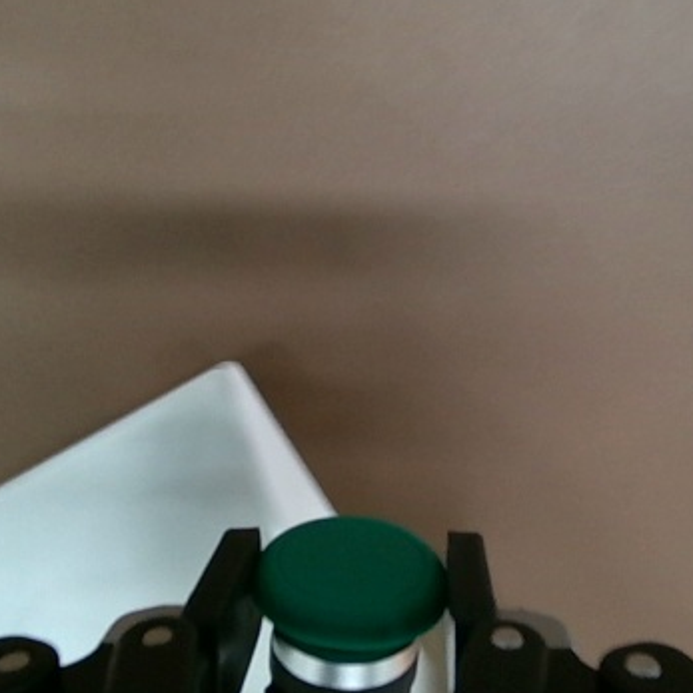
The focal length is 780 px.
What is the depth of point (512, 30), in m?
0.330
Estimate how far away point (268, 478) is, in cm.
28.8
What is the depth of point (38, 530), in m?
0.300
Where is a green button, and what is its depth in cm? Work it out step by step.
Position in the image: (352, 586)
Opposite edges: (351, 518), (351, 660)
Size in the image = 660 − 518 = 142 px
Physical size ≈ 2.9 cm
Depth = focal length × physical size ÷ size in the image = 780 × 2.9 ÷ 142 = 15.9 cm
